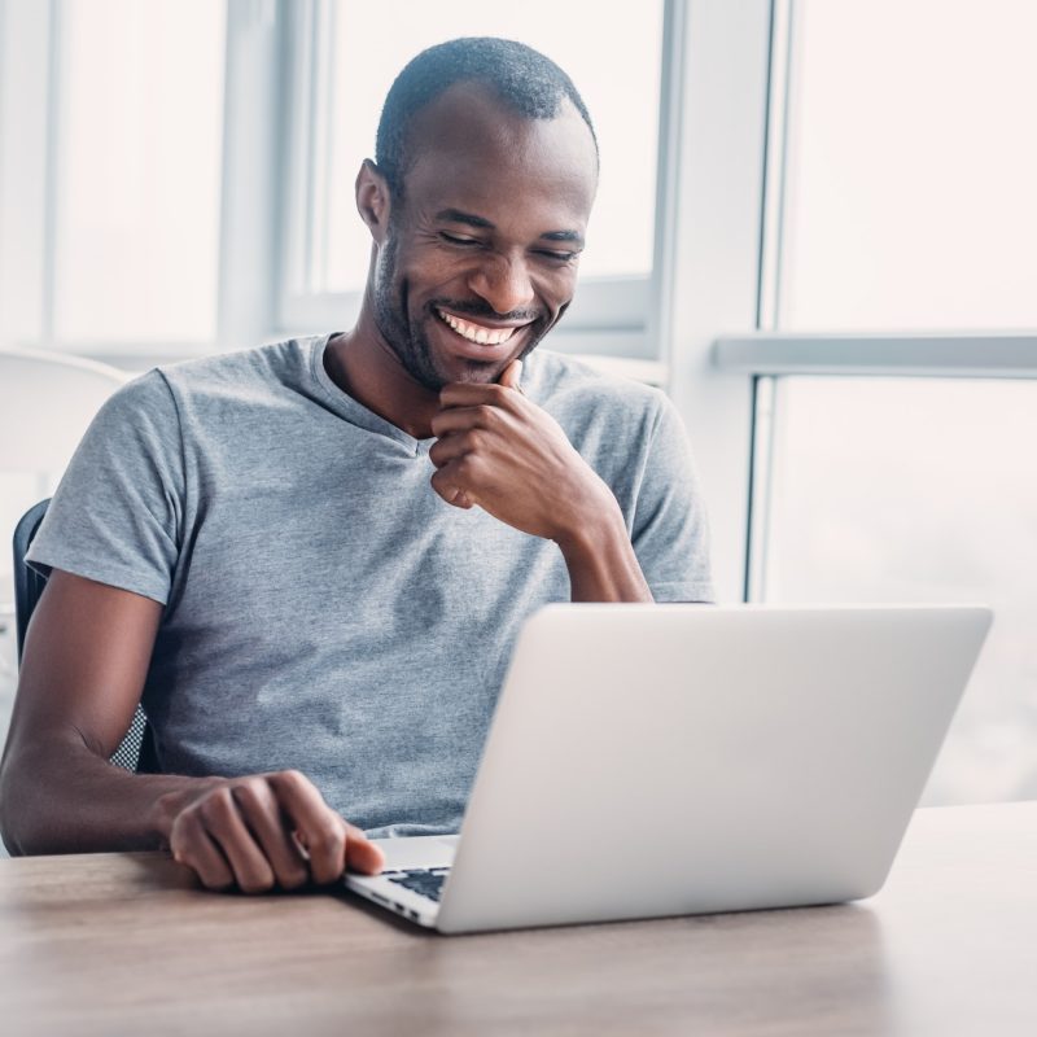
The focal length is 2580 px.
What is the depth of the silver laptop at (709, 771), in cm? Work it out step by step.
Edge pixels: (350, 888), (988, 613)
True size ≈ 32.2 cm
Apparent size = √((988 - 350)² + (888 - 613)²) = 695 px
Distance = focal length · true size / apparent size = 2580 · 32.2 / 695 = 119.5 cm
